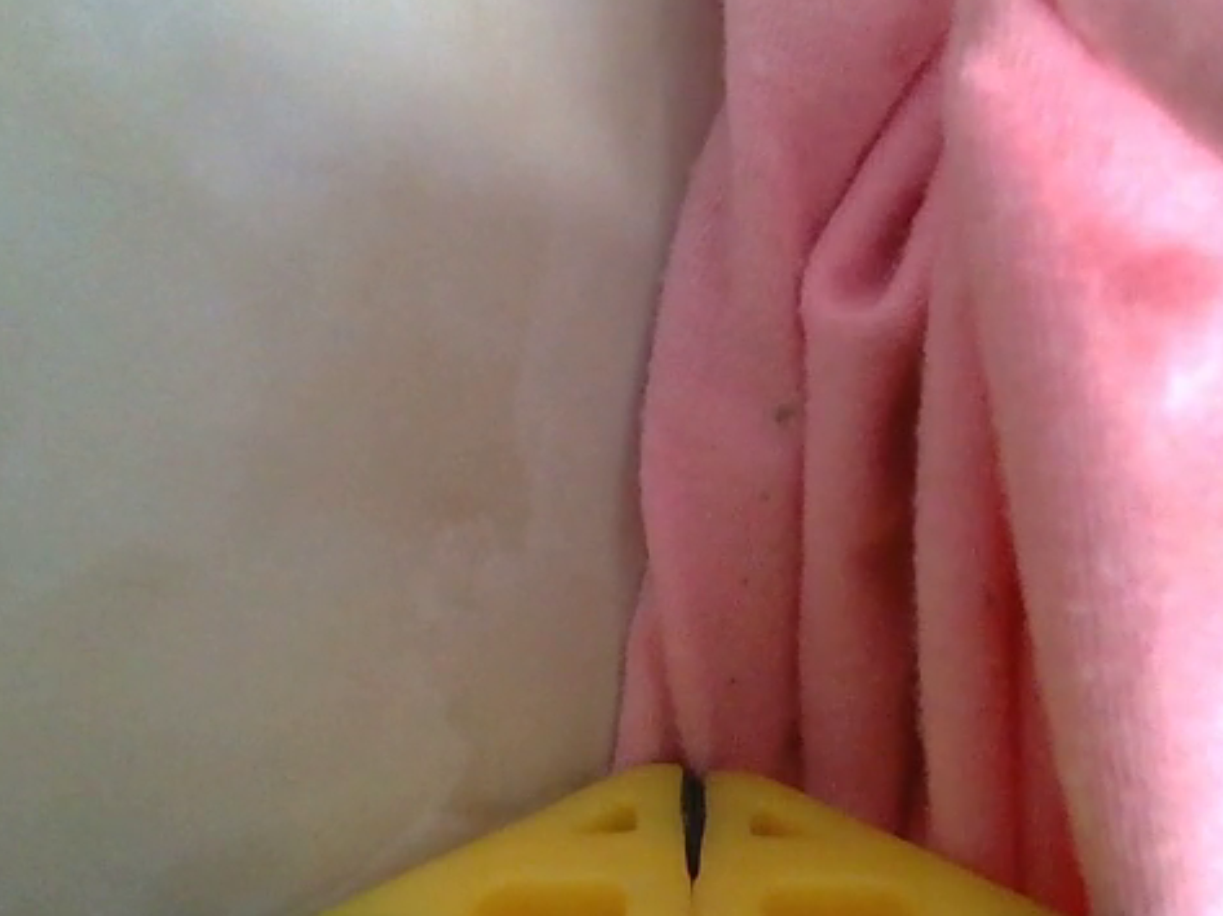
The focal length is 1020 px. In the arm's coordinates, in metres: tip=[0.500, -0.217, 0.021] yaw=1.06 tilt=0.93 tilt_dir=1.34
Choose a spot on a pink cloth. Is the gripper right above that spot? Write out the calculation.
Pink cloth: at (1082, 516)
Where the gripper would land: (692, 825)
Gap right in the image ≈ -0.004 m
Gap up in the image ≈ 0.037 m
Image right, in the arm's axes = (cos(yaw), sin(yaw)) = (cos(1.06), sin(1.06)) = (0.489, 0.872)
Image up, in the arm's axes = (-sin(yaw), cos(yaw)) = (-0.872, 0.489)
Move = gap right * image right + gap up * image up = -0.004 * (0.489, 0.872) + 0.037 * (-0.872, 0.489) = (-0.034, 0.015) m
Target = tip + move = (0.500, -0.217) + (-0.034, 0.015) = (0.466, -0.202) m
Length of the move = sqrt((-0.034)^2 + 0.015^2) = 0.037 m
Lined up (within 0.02 m)? 0.037 >= 0.02, so no
